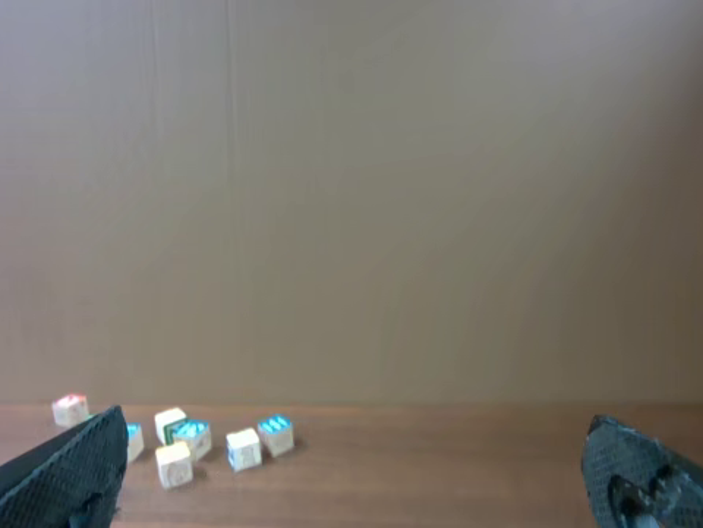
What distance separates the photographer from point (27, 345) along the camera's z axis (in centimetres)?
69.0

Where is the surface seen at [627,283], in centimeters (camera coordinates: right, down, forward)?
(34.1, 2.4, 58.0)

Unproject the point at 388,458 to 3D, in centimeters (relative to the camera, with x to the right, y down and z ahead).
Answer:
(4.1, 21.4, 52.4)

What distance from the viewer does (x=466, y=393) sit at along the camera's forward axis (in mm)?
633

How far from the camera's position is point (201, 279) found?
640 mm

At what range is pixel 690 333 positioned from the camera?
58.4 cm

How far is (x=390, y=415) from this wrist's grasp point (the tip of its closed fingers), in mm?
547

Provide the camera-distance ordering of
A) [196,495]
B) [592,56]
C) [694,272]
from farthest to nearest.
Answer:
[694,272], [592,56], [196,495]

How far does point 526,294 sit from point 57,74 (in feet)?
2.141

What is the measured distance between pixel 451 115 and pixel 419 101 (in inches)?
1.62

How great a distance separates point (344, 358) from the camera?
2.106 feet

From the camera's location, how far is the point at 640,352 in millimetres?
596

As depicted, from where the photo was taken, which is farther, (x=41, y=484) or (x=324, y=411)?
(x=324, y=411)

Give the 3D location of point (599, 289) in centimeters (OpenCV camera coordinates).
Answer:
(30.9, 3.2, 58.6)

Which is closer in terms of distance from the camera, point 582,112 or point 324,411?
point 582,112

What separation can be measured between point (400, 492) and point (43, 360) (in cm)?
55.2

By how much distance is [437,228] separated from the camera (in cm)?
59.2

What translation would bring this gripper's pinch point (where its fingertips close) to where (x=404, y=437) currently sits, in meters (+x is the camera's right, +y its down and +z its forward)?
(0.063, 0.171, 0.468)

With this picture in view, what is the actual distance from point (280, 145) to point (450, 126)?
0.208m

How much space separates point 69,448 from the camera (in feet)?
0.250

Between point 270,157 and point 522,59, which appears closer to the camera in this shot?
point 522,59

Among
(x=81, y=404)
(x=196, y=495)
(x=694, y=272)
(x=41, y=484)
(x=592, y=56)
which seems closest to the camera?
(x=41, y=484)

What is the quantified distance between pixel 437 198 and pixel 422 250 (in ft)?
0.218

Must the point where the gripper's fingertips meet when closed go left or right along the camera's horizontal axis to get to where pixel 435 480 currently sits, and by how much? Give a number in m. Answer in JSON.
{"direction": "right", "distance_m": 0.085}

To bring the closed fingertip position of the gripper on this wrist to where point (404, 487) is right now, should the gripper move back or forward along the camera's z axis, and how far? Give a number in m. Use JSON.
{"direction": "forward", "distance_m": 0.380}

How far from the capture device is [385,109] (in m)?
0.566
